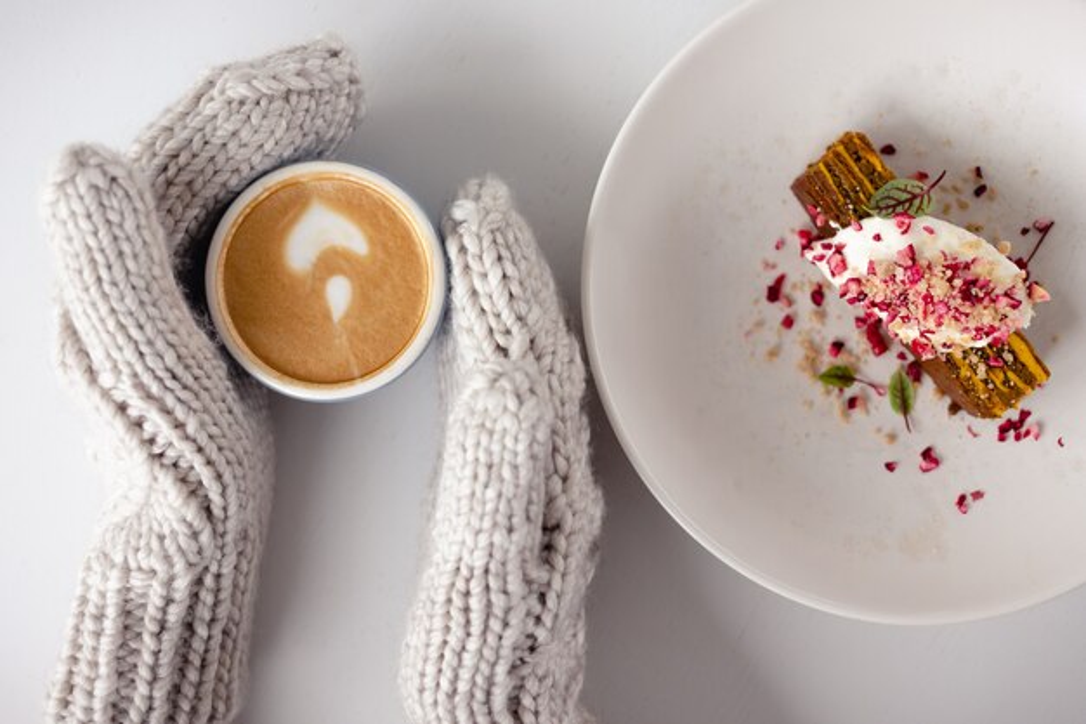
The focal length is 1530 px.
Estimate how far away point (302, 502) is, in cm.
59.8
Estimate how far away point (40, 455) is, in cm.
59.8
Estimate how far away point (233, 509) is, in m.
0.551
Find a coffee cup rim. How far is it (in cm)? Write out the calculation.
Pixel: (314, 386)
Opposite edges: (205, 268), (443, 306)
Apparent size = √((443 − 205)² + (306 − 268)²) = 241 px
Real size ≈ 8.6 cm
Depth = focal length × real size ÷ apparent size = 1530 × 8.6 ÷ 241 = 54.6 cm
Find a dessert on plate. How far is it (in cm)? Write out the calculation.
Pixel: (923, 278)
Opposite edges: (816, 164), (1027, 393)
Apparent size = √((1027 − 816)² + (393 − 164)²) = 311 px
Real size ≈ 11.6 cm
Depth = focal length × real size ÷ apparent size = 1530 × 11.6 ÷ 311 = 57.1 cm
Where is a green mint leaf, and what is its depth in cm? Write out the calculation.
Pixel: (902, 198)
Opposite edges: (868, 207), (946, 174)
Apparent size = √((946 − 868)² + (207 − 174)²) = 85 px
Real size ≈ 3.2 cm
Depth = focal length × real size ÷ apparent size = 1530 × 3.2 ÷ 85 = 57.6 cm
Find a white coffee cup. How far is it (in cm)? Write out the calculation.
Pixel: (330, 290)
Opposite edges: (228, 209), (422, 351)
Apparent size = √((422 − 228)² + (351 − 209)²) = 240 px
Real size ≈ 8.6 cm
Depth = focal length × real size ÷ apparent size = 1530 × 8.6 ÷ 240 = 54.8 cm
